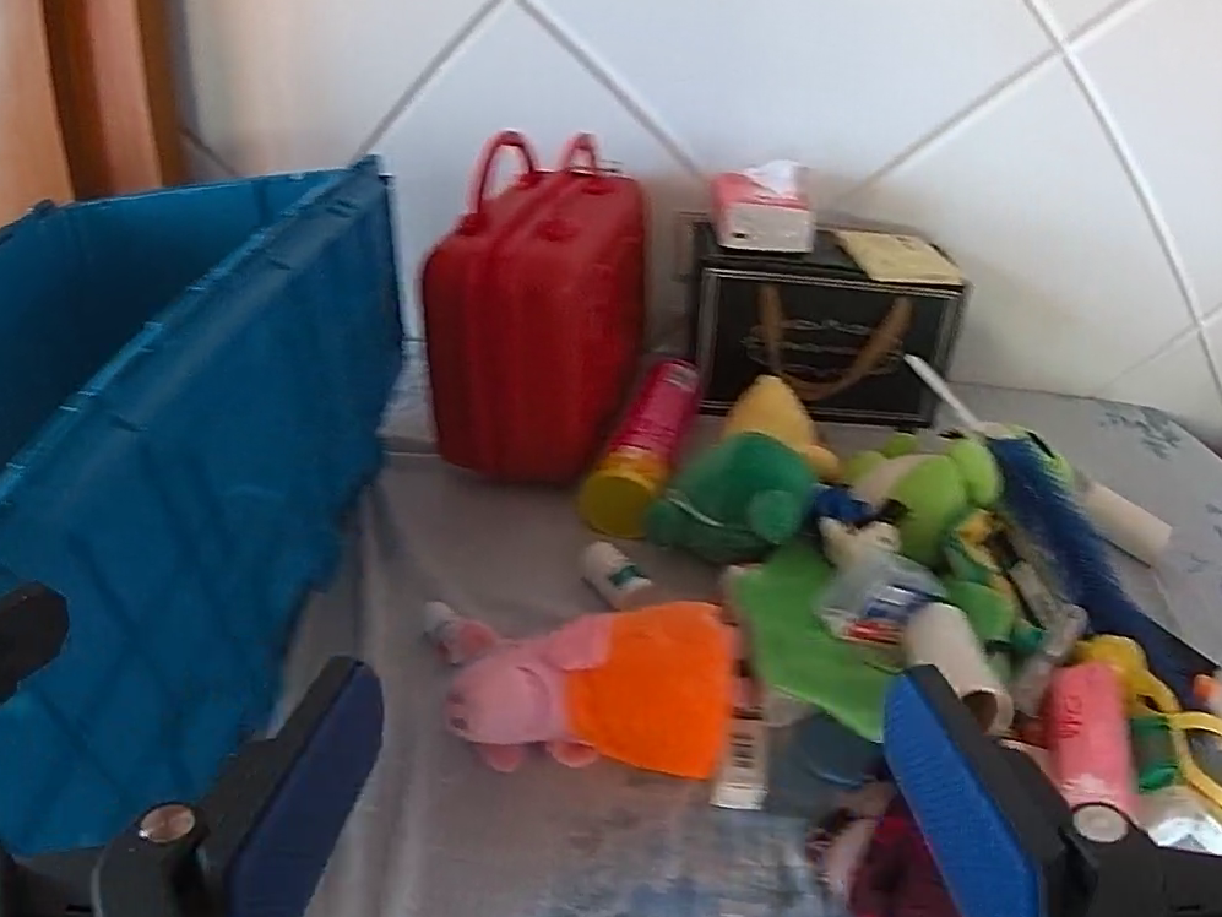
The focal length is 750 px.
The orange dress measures 9.9 cm across.
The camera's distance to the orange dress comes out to 42.5 cm.
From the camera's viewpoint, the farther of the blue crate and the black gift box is the black gift box.
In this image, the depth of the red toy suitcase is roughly 55.4 cm.
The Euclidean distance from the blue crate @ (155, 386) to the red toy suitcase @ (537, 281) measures 31.5 cm.
